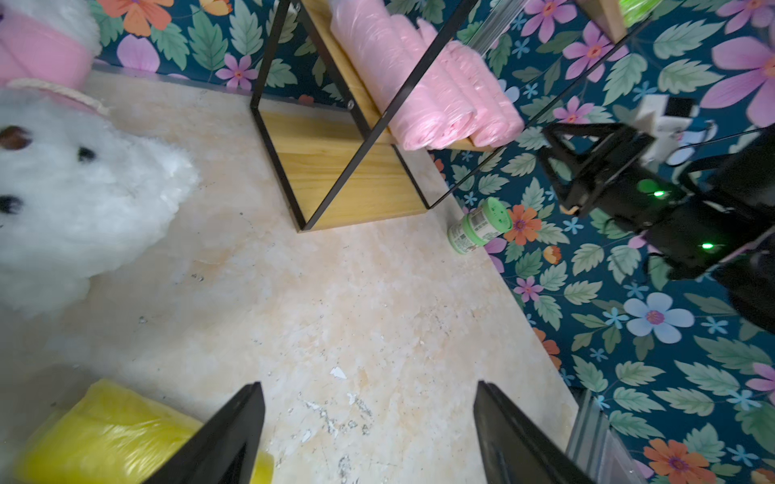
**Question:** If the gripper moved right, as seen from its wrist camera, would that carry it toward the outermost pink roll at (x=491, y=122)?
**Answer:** yes

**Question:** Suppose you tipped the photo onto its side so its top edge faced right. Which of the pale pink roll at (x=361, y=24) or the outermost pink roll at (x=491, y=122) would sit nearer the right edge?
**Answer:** the pale pink roll

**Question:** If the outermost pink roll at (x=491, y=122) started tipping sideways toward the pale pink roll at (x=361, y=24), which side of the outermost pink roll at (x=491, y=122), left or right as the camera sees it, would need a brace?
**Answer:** left

